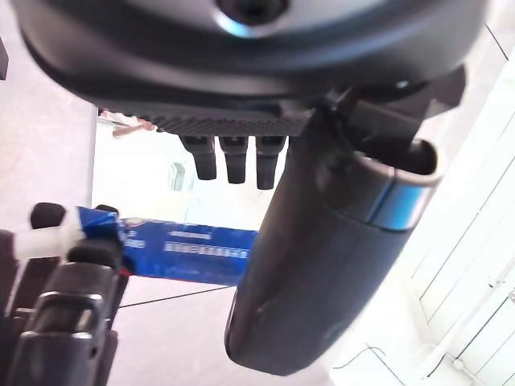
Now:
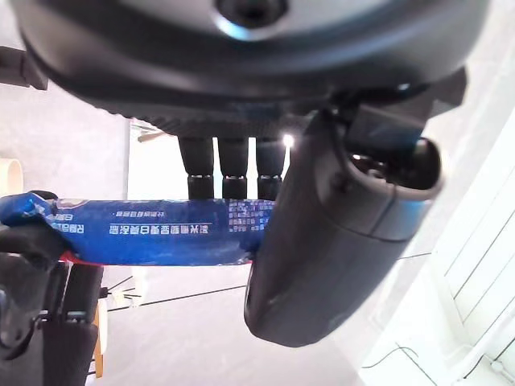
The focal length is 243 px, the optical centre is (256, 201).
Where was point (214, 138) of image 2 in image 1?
on the gripper
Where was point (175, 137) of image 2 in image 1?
moved
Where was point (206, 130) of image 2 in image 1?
on the gripper
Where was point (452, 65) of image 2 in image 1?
on the gripper
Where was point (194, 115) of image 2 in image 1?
on the gripper
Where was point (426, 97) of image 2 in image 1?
on the gripper
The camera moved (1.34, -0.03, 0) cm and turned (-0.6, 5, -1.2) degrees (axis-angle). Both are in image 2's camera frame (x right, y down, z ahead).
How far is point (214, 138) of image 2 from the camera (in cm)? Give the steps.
Same point in image 1: it moves with the camera, so can't triangulate
Depth by eye ~ 6.0 cm
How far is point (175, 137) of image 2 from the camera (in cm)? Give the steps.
Same point in image 1: it moved, so can't triangulate
Depth by eye ~ 5.3 cm
